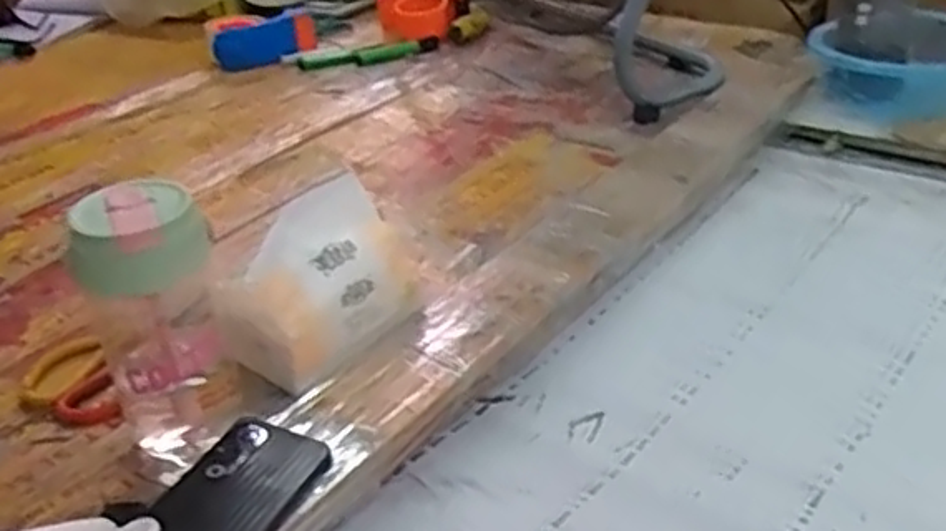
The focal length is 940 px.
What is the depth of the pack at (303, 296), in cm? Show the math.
Edge pixels: (227, 349), (393, 228)
Actual span: about 16.0 cm
Span in pixels = sqrt((393 - 227)^2 + (349 - 228)^2) = 205 px
Distance = focal length * actual span / span in pixels = 940 * 16.0 / 205 = 73.4 cm
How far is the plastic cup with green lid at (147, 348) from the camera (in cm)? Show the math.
Edge pixels: (103, 187), (207, 448)
Actual span: about 19.4 cm
Span in pixels = sqrt((207 - 103)^2 + (448 - 187)^2) = 281 px
Distance = focal length * actual span / span in pixels = 940 * 19.4 / 281 = 64.9 cm
